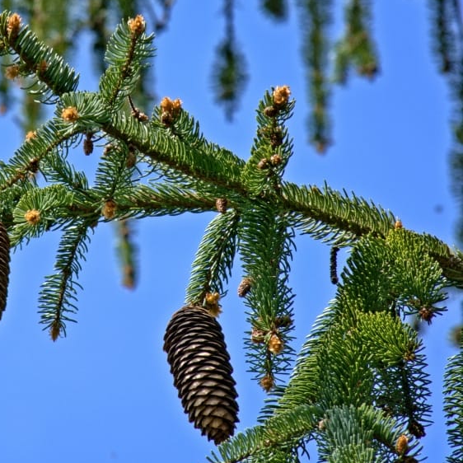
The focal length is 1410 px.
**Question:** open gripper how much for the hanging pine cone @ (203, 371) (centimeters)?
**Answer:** 4.8 cm

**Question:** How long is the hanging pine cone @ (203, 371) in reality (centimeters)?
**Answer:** 11.5 cm

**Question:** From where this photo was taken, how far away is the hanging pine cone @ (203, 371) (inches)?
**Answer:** 45.7 in

